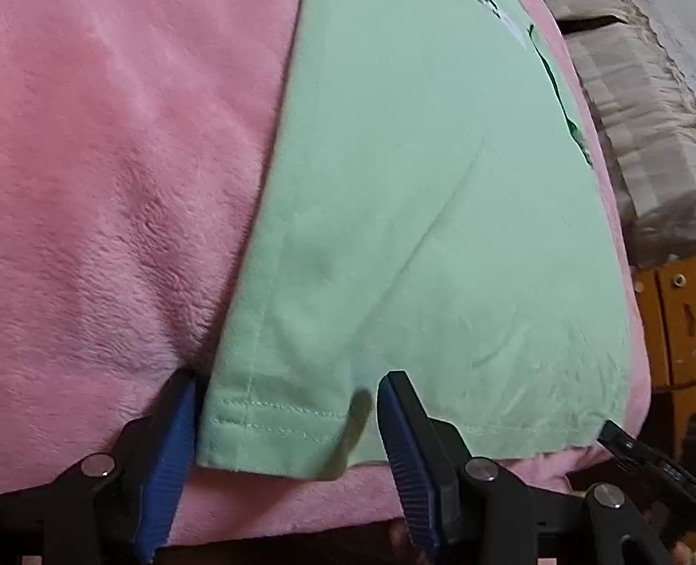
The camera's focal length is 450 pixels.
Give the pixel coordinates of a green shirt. (420, 184)
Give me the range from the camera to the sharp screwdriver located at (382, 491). I can't find the sharp screwdriver in this picture.
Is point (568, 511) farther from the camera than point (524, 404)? No
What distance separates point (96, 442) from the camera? 79 mm
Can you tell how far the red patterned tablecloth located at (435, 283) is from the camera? No red patterned tablecloth in view, so I can't say.
